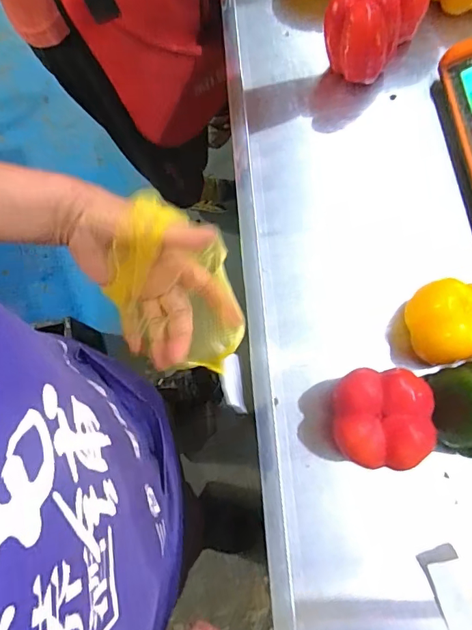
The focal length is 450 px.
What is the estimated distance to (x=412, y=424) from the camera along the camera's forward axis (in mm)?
358

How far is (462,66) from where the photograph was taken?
0.480 m

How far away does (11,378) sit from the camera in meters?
0.200

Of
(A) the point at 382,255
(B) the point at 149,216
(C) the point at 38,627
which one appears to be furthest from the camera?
(A) the point at 382,255

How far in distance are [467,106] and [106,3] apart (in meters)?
0.426

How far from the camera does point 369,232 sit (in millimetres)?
746

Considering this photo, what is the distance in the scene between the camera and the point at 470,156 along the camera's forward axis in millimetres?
473

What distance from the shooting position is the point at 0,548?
17.1cm

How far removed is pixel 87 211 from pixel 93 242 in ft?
0.092

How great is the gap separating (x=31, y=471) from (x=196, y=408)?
110.0 centimetres

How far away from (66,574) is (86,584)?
16 mm

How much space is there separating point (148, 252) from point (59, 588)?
0.234 metres

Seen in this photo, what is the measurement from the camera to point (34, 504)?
186mm

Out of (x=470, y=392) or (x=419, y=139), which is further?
(x=419, y=139)

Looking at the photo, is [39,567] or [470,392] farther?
[470,392]

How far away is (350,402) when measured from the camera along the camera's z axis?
37.9 centimetres

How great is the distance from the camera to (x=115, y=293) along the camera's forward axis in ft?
1.364

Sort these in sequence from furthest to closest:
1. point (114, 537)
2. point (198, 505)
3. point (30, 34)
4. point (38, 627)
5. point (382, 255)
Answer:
point (198, 505) → point (382, 255) → point (30, 34) → point (114, 537) → point (38, 627)

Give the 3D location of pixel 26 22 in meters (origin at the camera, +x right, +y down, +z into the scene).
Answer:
(-0.263, -0.367, 0.542)

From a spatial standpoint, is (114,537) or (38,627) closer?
(38,627)

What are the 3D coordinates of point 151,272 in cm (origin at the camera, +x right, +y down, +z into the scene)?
(-7.2, -3.8, 39.3)

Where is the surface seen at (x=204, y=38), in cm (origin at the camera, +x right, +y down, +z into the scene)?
(-4.5, -39.3, 59.8)

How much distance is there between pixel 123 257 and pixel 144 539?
20.6 cm
